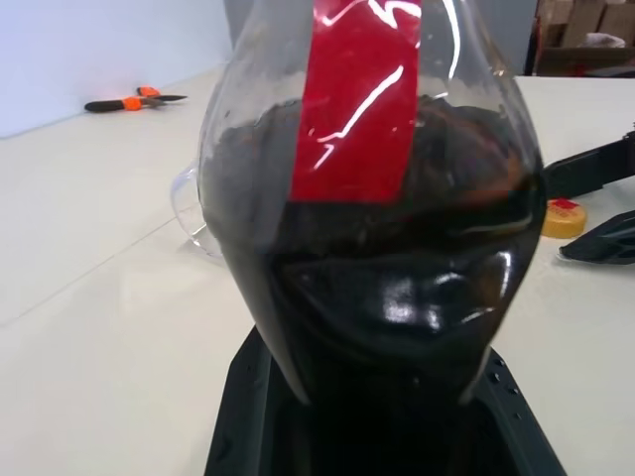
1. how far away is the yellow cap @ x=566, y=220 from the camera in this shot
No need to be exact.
24 cm
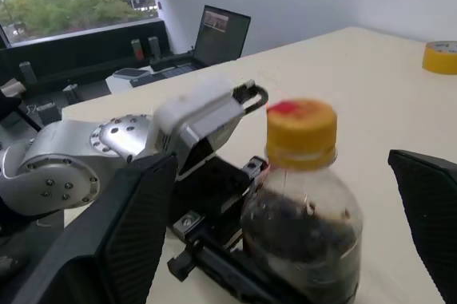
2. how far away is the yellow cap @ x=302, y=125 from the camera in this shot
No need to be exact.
12 cm
